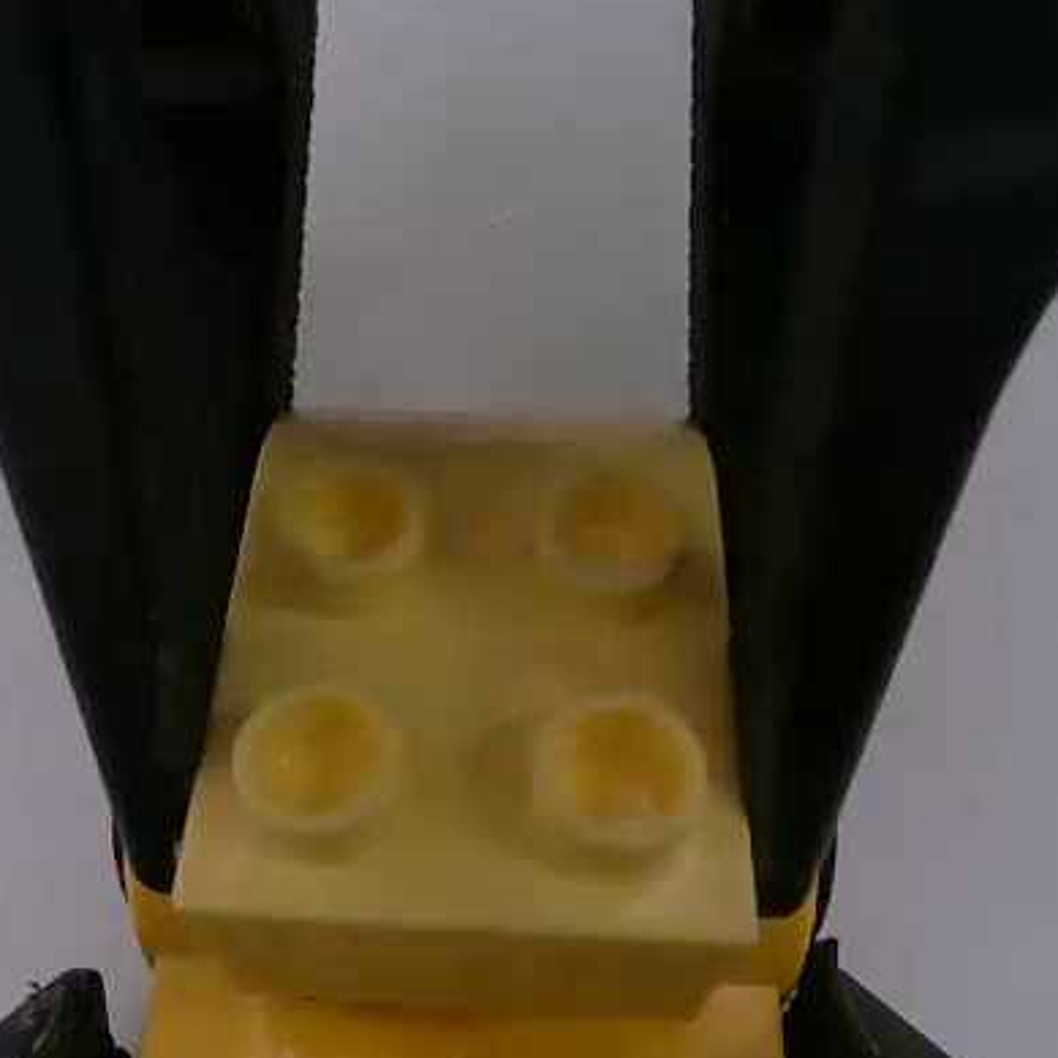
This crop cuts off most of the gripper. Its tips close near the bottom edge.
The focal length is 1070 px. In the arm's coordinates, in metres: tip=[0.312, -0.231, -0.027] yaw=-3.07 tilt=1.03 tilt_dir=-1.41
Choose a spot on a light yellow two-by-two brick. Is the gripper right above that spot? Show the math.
Light yellow two-by-two brick: pixel (466, 656)
Going straight down, the gripper lands at: (431, 1037)
Error right in the picture ~ 0.008 m
Error up in the picture ~ 0.015 m
Picture right, in the arm's axes = (cos(yaw), sin(yaw)) = (cos(-3.07), sin(-3.07)) = (-0.997, -0.072)
Picture up, in the arm's axes = (-sin(yaw), cos(yaw)) = (0.072, -0.997)
Move = error right * picture right + error up * picture up = 0.008 * (-0.997, -0.072) + 0.015 * (0.072, -0.997) = (-0.007, -0.016) m
Target = tip + move = (0.312, -0.231) + (-0.007, -0.016) = (0.305, -0.247) m
Distance to move = sqrt((-0.007)**2 + (-0.016)**2) = 0.017 m
Lined up (within 0.02 m)? 0.017 < 0.02, so yes
